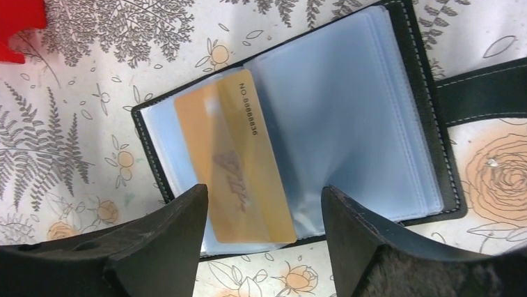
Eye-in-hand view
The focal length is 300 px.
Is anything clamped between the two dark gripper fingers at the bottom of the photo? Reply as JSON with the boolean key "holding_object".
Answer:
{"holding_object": false}
Does the hand's line of travel pass the black card holder seen at [436, 145] at a distance of 3.4 cm or less?
Answer:
no
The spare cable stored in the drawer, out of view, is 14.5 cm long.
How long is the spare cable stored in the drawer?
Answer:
14.5 cm
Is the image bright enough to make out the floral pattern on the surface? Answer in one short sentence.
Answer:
Yes, the image is bright enough for the floral pattern to be seen clearly.
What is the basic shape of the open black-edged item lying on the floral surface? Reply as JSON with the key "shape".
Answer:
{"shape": "rectangle"}
